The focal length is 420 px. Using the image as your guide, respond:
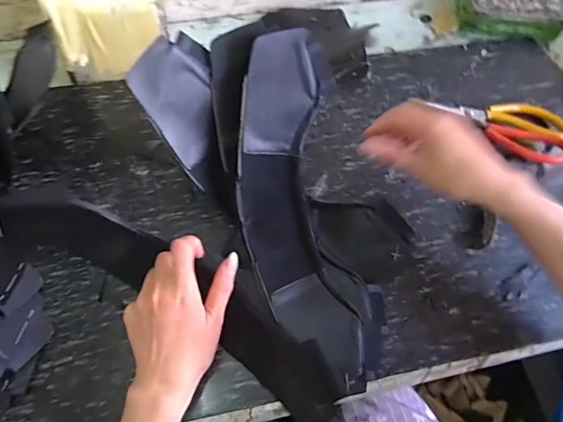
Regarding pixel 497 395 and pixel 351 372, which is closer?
pixel 351 372

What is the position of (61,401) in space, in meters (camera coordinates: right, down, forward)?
(-0.205, 0.178, 0.392)

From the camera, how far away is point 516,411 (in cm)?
115.9

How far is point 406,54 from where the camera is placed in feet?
1.958

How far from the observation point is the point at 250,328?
37.8 cm

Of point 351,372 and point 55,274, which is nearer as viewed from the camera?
point 351,372

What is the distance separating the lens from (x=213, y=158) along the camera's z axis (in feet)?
1.425

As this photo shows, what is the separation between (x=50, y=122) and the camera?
50.3 centimetres

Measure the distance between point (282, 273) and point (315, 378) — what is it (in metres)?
0.112

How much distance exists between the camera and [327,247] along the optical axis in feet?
1.506

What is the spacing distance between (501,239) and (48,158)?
53.2cm

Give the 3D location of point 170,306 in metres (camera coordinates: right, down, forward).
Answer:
(-0.093, 0.080, 0.354)

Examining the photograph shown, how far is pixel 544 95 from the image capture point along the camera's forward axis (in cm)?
60.0

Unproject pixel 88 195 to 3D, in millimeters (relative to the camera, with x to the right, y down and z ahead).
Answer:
(-215, -17, 469)

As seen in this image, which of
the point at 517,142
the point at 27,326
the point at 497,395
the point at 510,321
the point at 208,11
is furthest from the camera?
the point at 497,395

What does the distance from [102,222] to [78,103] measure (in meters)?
0.213

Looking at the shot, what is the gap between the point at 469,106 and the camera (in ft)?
1.863

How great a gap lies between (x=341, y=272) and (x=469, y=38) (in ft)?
1.482

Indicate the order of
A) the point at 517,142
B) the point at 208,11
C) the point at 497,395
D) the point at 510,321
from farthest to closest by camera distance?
the point at 497,395, the point at 208,11, the point at 517,142, the point at 510,321

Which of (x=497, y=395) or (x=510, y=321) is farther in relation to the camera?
(x=497, y=395)

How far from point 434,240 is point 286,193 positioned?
184 millimetres

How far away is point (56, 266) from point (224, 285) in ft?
0.637

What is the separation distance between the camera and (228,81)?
405mm
